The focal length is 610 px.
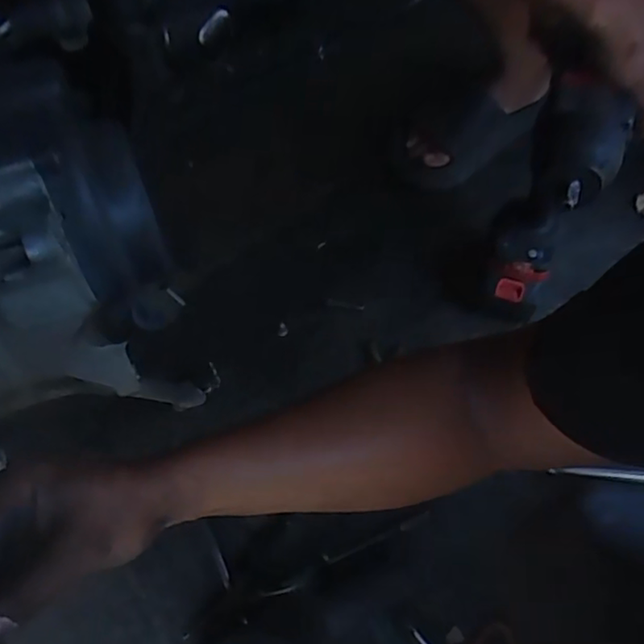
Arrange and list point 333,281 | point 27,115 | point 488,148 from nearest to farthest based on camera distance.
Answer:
point 27,115 < point 488,148 < point 333,281

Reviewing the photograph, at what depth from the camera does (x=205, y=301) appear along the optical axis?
737mm

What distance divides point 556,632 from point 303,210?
0.604 meters

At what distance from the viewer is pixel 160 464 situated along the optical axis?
1.111 feet

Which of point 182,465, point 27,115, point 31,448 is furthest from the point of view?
point 31,448

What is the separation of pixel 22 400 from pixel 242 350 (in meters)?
0.277

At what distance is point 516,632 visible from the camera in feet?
1.765

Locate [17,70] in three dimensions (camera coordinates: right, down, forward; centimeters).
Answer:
(-18.7, -15.2, 37.7)

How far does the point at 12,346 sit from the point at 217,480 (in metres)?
0.213

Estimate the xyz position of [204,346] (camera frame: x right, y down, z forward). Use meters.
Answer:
(-0.142, 0.030, 0.722)

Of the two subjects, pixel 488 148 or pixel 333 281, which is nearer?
pixel 488 148

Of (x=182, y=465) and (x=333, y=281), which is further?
(x=333, y=281)

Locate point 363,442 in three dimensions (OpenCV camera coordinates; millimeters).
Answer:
(24, 73, 364)

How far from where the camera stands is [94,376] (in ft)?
1.568

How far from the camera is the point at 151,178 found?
0.819 metres

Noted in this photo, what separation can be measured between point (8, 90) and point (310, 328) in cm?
43.0

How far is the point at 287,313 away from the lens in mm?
742

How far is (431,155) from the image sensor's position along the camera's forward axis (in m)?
0.852

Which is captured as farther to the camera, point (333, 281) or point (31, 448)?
point (333, 281)

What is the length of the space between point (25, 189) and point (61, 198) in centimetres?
2.1

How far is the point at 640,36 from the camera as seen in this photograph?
0.548 m

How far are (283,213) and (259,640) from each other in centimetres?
56.5

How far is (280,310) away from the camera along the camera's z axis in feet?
2.432
